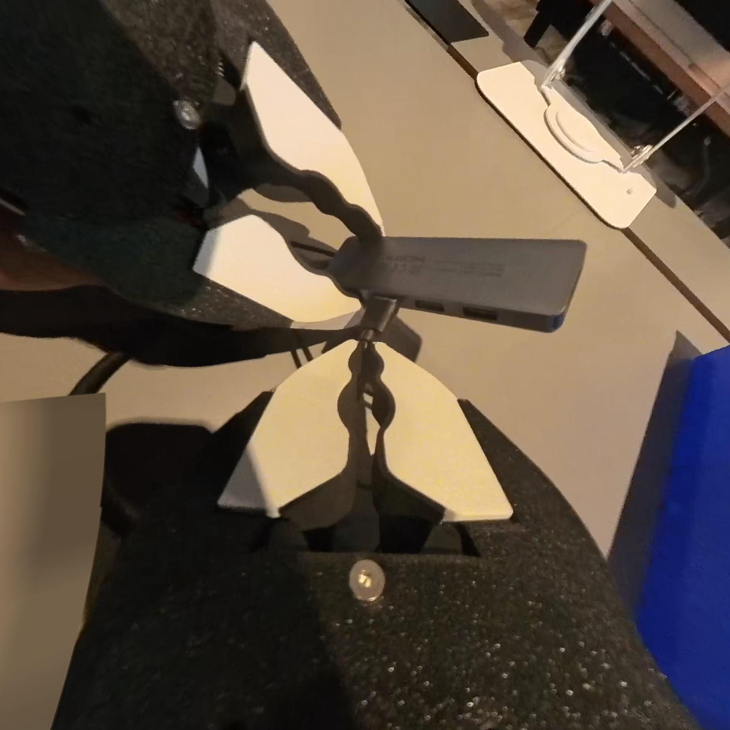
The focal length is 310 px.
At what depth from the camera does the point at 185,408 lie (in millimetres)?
137

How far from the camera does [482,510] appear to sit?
6.3cm

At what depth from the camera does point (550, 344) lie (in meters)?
0.227

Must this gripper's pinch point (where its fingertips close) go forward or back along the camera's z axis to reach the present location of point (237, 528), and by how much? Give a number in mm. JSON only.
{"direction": "back", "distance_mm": 84}

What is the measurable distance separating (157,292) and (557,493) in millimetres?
111

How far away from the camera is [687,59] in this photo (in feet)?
3.394

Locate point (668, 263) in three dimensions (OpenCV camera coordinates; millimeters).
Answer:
(327, -109, 329)

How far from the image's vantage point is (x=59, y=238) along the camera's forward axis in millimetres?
68

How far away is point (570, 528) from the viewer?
6.0 centimetres

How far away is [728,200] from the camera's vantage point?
6.972ft

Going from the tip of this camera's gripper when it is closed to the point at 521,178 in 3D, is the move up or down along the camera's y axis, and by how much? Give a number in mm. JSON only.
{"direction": "up", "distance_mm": 167}

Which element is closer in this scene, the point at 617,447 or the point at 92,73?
the point at 92,73

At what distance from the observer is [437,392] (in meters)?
0.095

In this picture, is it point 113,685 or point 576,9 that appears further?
point 576,9

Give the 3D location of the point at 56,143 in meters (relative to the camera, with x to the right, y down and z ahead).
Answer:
(-0.063, -0.045, 0.063)

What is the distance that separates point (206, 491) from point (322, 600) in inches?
1.37

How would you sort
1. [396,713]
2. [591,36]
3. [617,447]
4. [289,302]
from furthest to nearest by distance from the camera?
[591,36], [617,447], [289,302], [396,713]

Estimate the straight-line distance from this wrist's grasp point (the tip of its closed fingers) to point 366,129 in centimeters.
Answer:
20.2

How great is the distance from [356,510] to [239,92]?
0.164 meters

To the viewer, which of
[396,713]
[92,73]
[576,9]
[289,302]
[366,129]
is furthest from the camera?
[576,9]

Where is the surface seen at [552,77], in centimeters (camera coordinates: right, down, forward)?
(21.4, -32.7, 34.9)

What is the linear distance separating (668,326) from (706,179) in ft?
4.530

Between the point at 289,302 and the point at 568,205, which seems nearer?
the point at 289,302

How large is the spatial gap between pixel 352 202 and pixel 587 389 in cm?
21.1

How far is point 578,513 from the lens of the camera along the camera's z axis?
0.607 feet

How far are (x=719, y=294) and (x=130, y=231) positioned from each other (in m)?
0.526

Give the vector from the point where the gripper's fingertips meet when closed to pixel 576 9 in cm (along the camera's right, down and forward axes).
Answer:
(77.0, -127.9, 96.9)
